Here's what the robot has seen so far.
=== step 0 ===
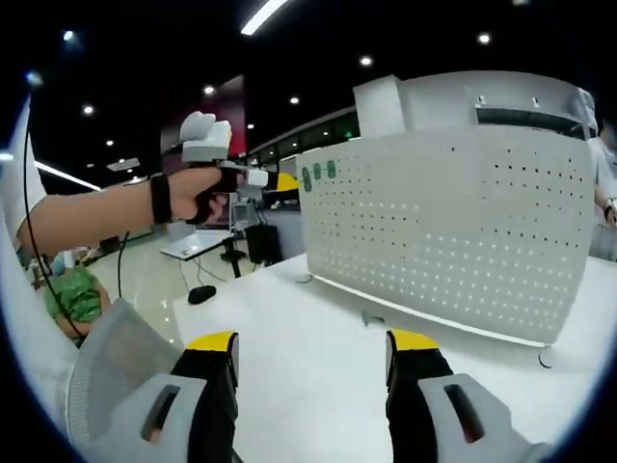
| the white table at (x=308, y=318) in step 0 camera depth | 0.43 metres |
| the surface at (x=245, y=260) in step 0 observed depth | 3.18 metres |
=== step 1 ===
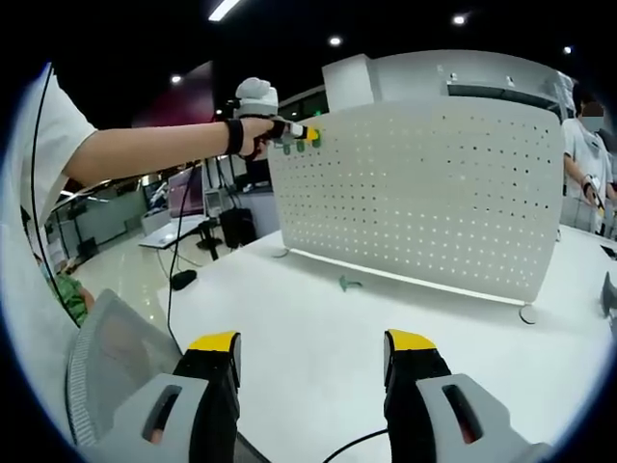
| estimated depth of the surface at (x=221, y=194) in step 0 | 0.27 metres |
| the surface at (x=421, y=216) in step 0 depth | 0.33 metres |
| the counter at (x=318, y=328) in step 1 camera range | 0.33 metres |
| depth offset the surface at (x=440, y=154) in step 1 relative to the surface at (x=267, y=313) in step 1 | -0.10 metres |
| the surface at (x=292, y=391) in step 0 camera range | 0.24 metres |
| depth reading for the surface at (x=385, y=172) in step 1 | 0.36 metres |
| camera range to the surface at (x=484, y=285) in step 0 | 0.26 metres |
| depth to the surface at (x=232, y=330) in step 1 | 0.34 metres |
